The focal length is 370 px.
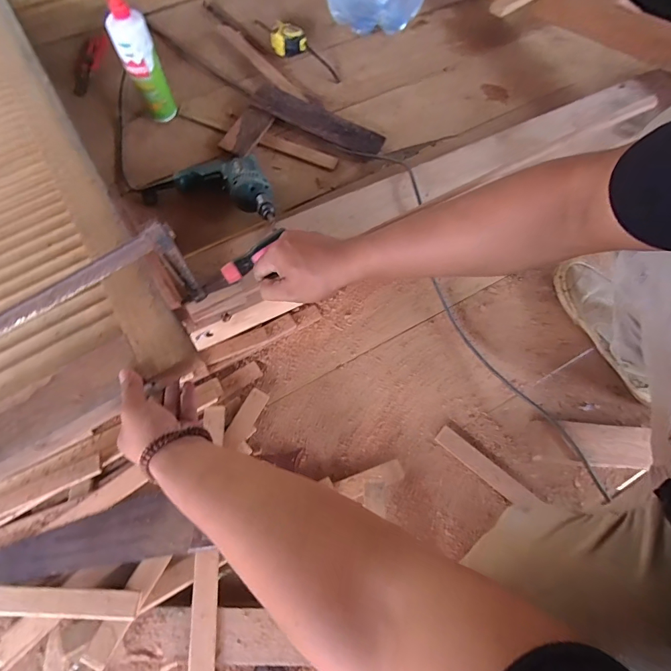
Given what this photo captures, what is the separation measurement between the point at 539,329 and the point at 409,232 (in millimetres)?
439

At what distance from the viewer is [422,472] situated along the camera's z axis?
0.587 m

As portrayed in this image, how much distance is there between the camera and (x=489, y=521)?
22.27 inches

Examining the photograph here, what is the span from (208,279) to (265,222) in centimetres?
14.8

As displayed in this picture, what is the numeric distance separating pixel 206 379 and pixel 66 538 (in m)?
0.287

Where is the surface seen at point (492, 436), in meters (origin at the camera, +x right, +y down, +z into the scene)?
(0.254, 0.165, 0.613)

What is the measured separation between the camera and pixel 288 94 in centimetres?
84.8

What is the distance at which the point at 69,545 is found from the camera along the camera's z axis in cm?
49.1

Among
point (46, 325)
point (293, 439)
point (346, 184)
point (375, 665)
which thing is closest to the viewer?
point (375, 665)

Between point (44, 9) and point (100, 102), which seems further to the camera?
point (44, 9)

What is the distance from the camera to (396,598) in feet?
0.654

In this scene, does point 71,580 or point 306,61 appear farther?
point 306,61

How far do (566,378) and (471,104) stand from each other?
0.672 metres

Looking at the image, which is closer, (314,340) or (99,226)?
(99,226)

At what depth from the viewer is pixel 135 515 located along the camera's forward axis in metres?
0.505

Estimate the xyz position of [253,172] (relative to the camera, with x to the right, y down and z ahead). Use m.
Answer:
(-0.152, -0.298, 0.695)

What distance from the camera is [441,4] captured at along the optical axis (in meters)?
1.054

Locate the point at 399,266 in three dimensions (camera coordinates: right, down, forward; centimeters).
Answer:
(6.7, -7.2, 40.1)

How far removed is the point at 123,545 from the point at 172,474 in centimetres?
28.6

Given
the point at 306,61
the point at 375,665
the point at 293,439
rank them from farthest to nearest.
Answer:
the point at 306,61, the point at 293,439, the point at 375,665

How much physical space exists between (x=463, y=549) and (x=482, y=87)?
99.1cm

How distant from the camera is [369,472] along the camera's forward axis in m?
0.581

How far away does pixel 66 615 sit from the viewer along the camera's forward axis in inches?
17.68
